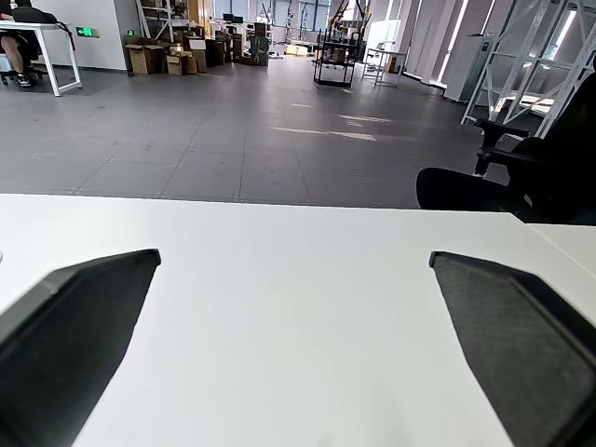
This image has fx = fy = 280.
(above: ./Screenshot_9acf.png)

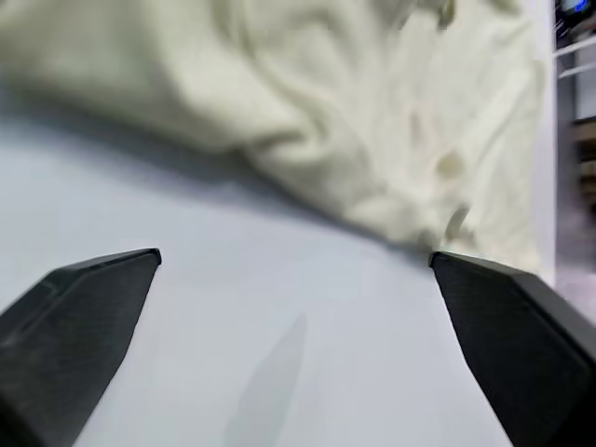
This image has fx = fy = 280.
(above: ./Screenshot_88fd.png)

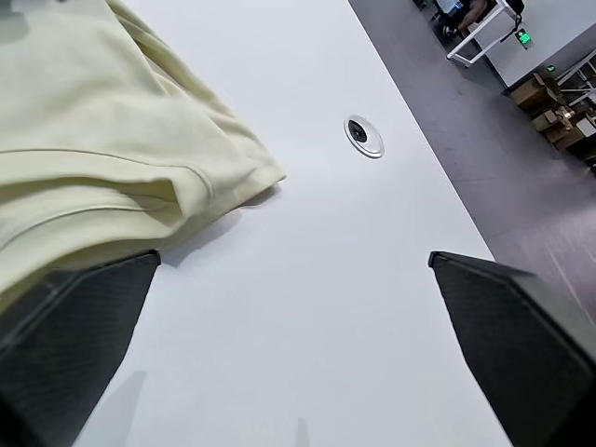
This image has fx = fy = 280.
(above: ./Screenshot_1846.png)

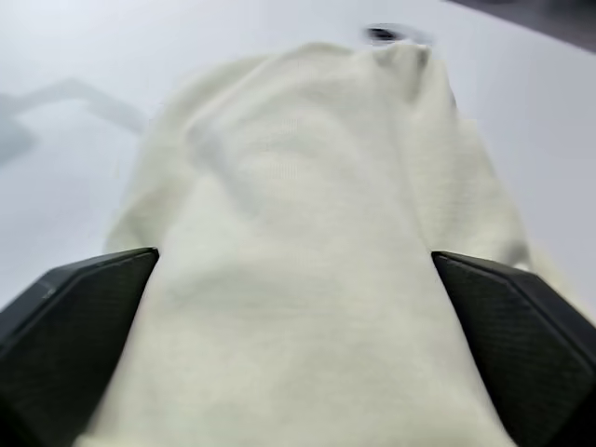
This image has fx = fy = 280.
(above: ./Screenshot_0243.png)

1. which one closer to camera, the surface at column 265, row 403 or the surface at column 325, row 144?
The surface at column 265, row 403.
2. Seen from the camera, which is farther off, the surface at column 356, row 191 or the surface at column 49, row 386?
The surface at column 356, row 191.
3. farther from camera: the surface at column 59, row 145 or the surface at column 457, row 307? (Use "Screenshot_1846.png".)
The surface at column 59, row 145.
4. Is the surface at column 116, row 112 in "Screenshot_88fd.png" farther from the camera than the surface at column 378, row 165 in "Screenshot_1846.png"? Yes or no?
No.
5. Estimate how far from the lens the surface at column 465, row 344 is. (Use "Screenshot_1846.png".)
7.9 cm.
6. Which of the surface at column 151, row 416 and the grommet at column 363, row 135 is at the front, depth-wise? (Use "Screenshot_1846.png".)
The surface at column 151, row 416.
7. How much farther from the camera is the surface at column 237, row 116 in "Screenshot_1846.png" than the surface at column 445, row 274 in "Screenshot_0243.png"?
14.3 cm.
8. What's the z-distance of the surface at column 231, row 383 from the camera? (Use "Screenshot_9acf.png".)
20.6 cm.
